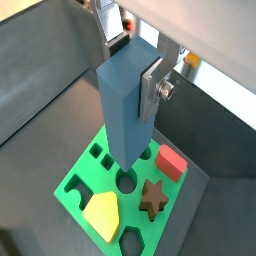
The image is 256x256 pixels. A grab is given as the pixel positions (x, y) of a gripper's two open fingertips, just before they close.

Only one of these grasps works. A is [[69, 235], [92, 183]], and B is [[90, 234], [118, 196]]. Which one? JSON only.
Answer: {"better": "B", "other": "slips"}

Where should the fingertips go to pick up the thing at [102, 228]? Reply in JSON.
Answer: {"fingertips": [[81, 227], [123, 205]]}

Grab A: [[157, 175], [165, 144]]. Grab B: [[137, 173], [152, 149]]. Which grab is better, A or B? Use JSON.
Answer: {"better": "A", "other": "slips"}

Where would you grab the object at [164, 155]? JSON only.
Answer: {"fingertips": [[152, 155], [187, 172]]}

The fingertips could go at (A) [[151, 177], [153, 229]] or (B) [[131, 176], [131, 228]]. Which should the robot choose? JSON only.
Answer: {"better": "A", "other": "misses"}

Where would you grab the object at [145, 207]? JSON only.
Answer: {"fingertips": [[137, 185], [166, 216]]}

